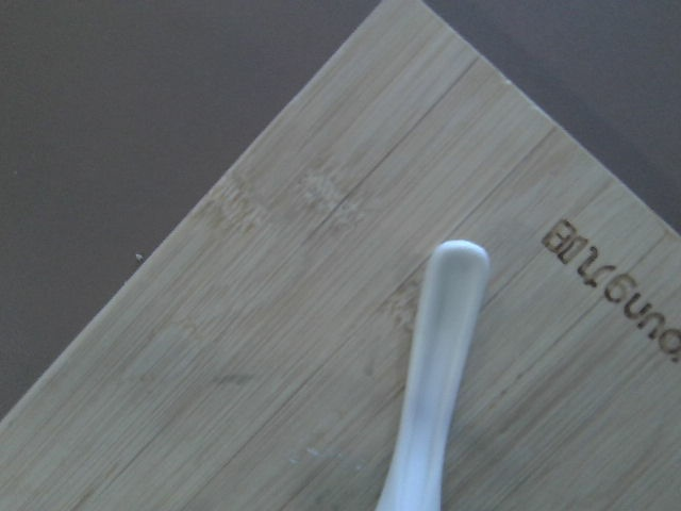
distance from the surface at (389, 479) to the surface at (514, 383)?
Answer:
Just about 4.6 centimeters.
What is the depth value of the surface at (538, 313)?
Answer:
The camera is 14.6 centimeters from the surface at (538, 313).
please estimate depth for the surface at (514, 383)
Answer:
It's 14.7 centimeters away.
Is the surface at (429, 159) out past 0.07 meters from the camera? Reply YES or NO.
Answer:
YES
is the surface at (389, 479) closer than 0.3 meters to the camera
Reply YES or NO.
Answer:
YES
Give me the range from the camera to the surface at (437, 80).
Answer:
About 14.8 centimeters.
